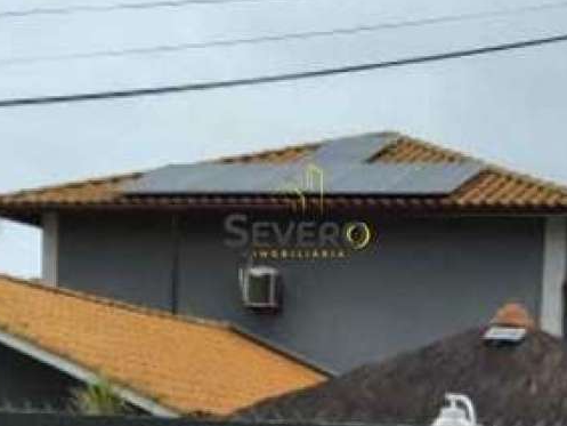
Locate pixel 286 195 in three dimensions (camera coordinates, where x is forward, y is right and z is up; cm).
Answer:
(2269, 4, 21)

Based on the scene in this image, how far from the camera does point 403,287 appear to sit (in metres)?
22.8

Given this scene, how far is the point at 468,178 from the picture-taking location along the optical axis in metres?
23.0

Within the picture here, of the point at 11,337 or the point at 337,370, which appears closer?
the point at 11,337

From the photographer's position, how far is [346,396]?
1196 cm

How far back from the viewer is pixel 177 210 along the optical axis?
915 inches

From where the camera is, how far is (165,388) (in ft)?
52.8

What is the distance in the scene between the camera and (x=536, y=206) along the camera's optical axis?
21.9 metres

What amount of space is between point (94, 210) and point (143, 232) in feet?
2.28

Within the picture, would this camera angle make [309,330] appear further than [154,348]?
Yes

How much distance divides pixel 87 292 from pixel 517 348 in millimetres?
12633

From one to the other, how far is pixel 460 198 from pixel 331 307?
7.42 ft

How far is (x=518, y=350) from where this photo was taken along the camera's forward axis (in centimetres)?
1212

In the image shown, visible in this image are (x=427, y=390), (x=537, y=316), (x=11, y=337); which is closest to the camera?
(x=427, y=390)

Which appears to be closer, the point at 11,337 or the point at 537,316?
the point at 11,337

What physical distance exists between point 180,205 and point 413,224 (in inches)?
115

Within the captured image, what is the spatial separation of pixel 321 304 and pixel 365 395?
1116 cm

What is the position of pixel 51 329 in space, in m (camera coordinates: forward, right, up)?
(17.29, -2.18, -1.09)

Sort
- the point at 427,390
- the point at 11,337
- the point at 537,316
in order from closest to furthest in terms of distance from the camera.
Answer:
the point at 427,390 → the point at 11,337 → the point at 537,316

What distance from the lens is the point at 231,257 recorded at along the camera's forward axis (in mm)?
23539

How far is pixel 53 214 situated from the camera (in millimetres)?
24241

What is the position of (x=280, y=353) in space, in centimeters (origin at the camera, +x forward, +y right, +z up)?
(2287, -4, -175)

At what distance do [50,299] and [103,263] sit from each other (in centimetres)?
452
